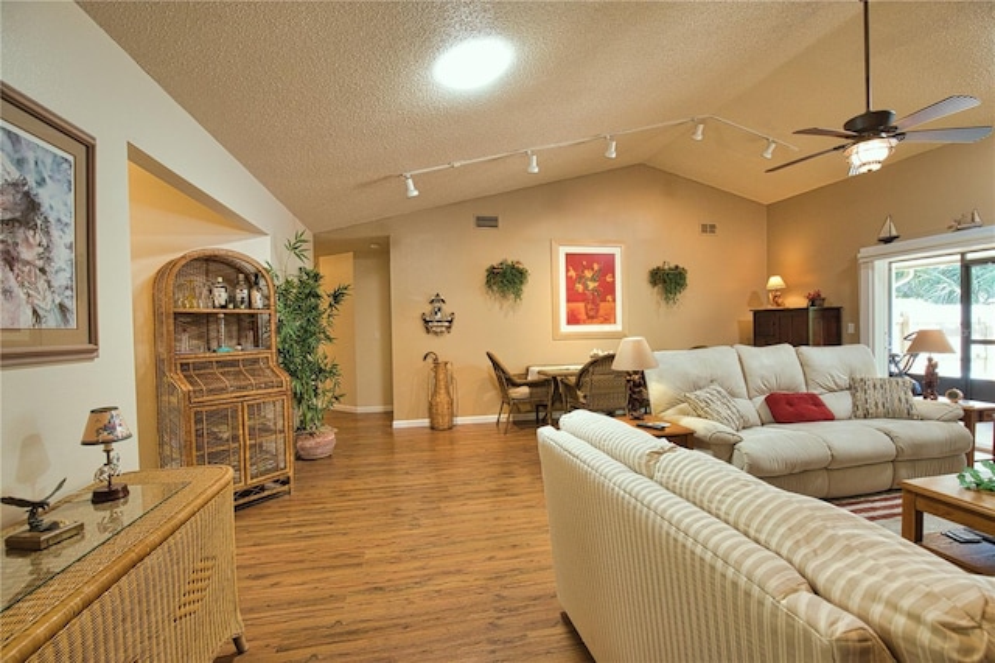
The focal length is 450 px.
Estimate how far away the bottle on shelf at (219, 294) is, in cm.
341.4
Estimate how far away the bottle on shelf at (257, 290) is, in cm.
363.1
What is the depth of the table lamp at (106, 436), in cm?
145.7
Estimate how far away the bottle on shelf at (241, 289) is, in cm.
354.5
